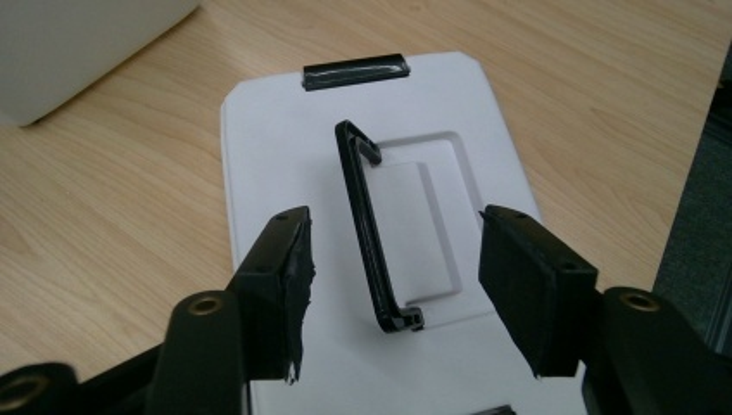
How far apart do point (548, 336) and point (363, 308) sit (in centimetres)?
12.9

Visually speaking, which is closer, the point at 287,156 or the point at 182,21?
the point at 287,156

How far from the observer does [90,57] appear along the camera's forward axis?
0.781 feet

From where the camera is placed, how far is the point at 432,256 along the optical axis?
207 mm

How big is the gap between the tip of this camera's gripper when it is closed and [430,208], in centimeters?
10.9

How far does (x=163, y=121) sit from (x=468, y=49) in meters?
0.227

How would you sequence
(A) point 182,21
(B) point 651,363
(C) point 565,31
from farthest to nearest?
1. (C) point 565,31
2. (A) point 182,21
3. (B) point 651,363

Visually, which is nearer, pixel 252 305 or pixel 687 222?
pixel 252 305

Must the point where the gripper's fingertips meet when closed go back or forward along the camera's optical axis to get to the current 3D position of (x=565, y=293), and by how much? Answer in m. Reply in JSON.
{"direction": "back", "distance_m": 0.043}

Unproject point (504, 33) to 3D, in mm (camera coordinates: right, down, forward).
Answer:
(110, -137, 295)

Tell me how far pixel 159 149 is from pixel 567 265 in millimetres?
249

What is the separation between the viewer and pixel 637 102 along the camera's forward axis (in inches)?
11.07

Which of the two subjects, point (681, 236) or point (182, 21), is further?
point (681, 236)

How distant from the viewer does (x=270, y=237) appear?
0.087 m

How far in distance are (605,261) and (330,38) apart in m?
0.245

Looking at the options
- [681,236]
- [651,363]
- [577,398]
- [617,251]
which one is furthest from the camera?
[681,236]

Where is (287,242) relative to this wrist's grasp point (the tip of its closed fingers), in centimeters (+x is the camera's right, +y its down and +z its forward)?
(-2.6, 0.1, -2.8)

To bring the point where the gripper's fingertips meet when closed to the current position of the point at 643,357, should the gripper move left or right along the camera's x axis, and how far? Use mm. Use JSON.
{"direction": "right", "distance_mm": 32}

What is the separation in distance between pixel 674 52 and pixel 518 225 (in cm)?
32.6

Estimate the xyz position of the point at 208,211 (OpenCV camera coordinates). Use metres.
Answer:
(-0.098, 0.003, 0.232)

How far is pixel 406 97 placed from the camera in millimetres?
238

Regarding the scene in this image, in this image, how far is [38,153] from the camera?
0.238m

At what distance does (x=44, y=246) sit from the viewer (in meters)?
0.219

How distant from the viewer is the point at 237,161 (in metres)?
0.217

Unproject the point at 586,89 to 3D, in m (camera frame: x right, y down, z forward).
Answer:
(0.167, -0.089, 0.282)

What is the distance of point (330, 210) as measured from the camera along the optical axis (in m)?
0.210

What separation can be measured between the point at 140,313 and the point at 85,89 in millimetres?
161
